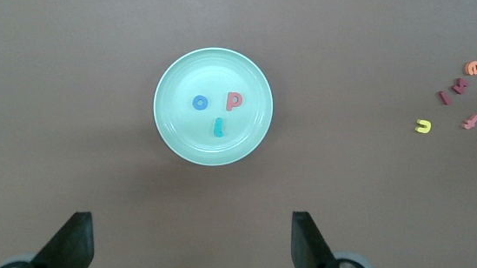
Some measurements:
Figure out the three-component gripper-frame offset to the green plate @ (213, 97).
right: 0.3 in, up: 0.7 in, forward: 16.4 in
